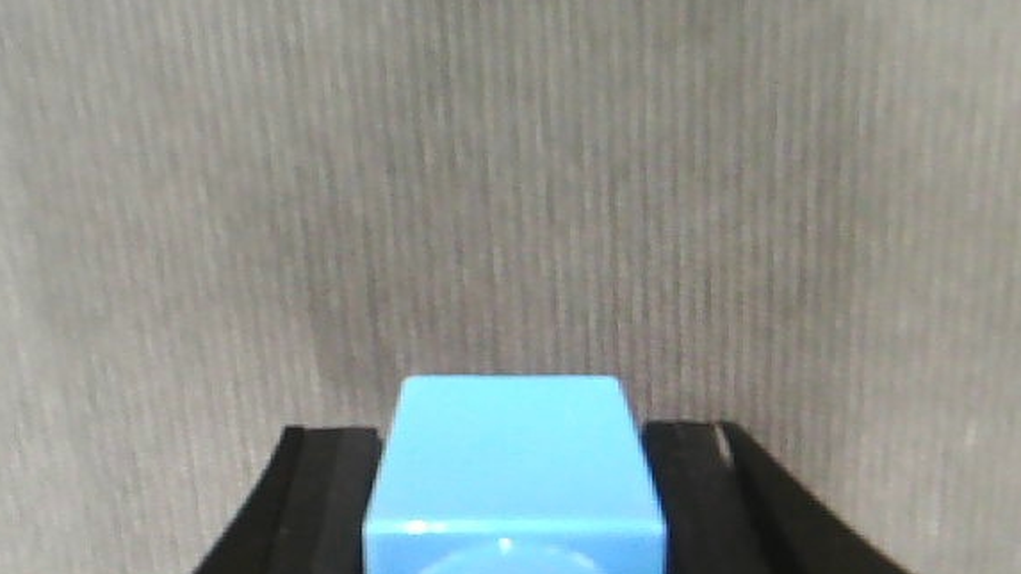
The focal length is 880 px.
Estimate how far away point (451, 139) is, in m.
0.131
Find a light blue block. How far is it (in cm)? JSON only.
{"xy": [512, 478], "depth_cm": 9.1}
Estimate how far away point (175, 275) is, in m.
0.140
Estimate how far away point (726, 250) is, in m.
0.132
